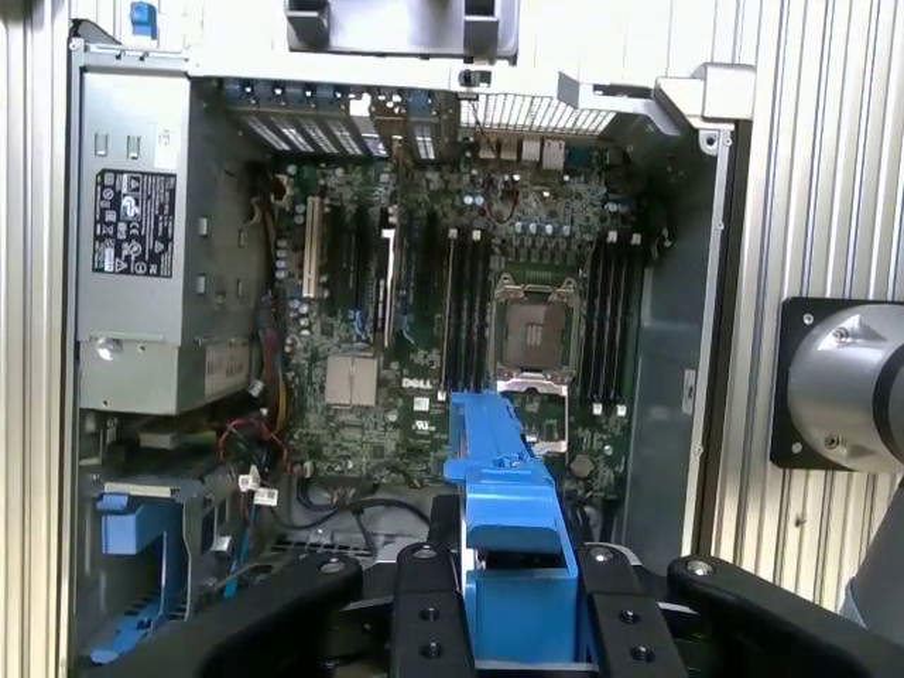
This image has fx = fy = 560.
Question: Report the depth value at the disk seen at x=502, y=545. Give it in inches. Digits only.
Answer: 4.5

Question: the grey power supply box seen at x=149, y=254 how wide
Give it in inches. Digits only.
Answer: 5.5

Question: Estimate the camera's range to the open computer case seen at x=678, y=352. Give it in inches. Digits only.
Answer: 16.1

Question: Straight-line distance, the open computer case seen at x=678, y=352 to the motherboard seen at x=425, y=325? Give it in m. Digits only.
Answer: 0.212

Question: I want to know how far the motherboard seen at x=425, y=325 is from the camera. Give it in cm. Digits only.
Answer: 50.1

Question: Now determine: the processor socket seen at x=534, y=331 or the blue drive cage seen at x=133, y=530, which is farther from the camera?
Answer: processor socket

